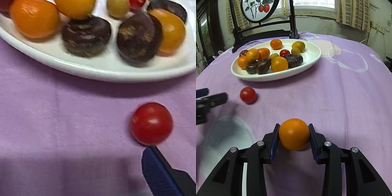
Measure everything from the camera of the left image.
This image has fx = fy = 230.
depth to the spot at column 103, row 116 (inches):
6.6
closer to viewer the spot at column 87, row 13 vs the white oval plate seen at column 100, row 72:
white oval plate seen at column 100, row 72
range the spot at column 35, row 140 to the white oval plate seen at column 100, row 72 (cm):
6.4
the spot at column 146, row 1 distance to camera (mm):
226
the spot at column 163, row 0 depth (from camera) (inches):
8.7
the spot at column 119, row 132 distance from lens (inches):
6.4
